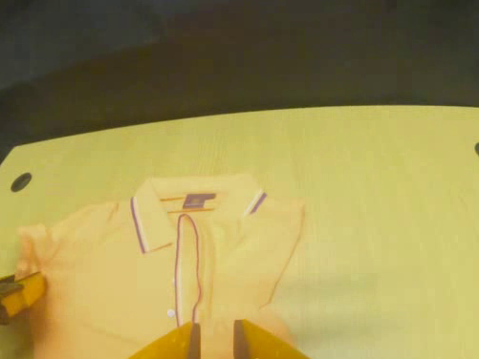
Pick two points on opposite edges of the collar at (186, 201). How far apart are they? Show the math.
Real span ≈ 16.6 cm
Edges: (133, 221), (252, 178)
Apparent span = √((252 - 133)² + (221 - 178)²) = 127 px
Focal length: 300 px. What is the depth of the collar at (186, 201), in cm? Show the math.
Depth = focal length · real span / apparent span = 300 · 16.6 / 127 = 39.2 cm
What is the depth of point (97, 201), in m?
0.437
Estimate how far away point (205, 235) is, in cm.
32.6
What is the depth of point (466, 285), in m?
0.223
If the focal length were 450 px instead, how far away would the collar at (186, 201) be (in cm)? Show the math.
Depth = focal length · real span / apparent span = 450 · 16.6 / 127 = 58.8 cm
